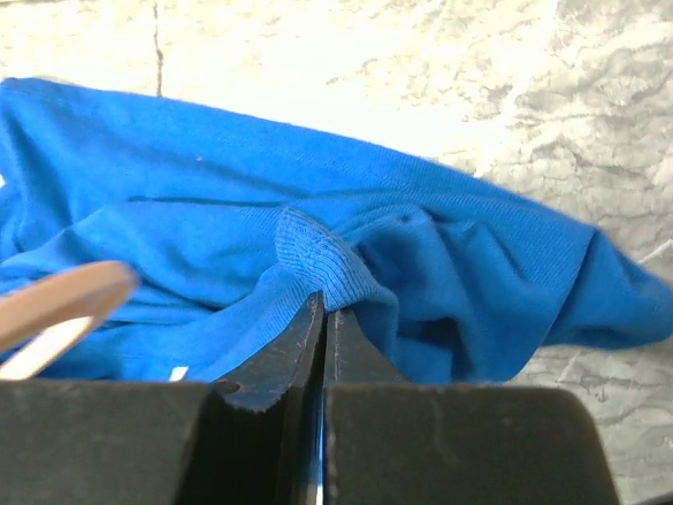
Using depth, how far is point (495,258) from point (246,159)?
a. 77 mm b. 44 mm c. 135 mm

c.

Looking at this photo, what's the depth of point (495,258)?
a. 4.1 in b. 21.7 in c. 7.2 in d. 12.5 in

c.

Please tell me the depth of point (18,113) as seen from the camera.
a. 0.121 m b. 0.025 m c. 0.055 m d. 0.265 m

d.

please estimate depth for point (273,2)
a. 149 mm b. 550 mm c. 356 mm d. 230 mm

d.

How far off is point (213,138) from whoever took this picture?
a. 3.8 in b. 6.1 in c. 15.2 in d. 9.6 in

d.

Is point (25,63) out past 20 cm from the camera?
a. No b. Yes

b.

